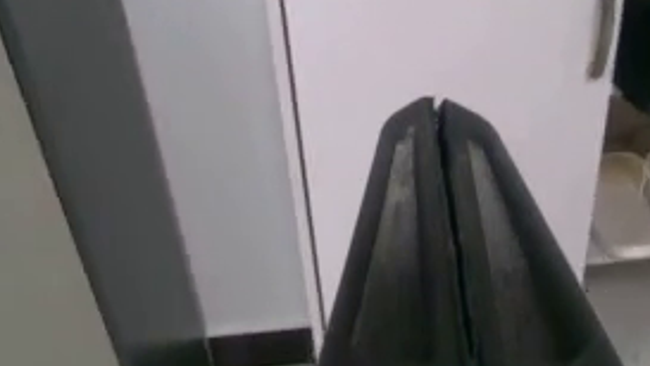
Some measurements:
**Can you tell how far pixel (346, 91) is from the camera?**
21.9 inches

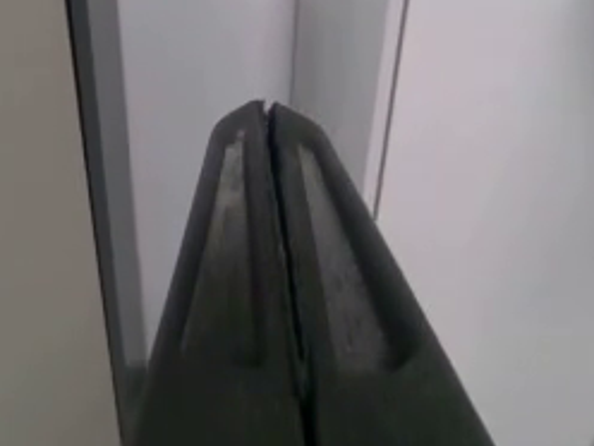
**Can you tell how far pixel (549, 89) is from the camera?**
19.4 inches

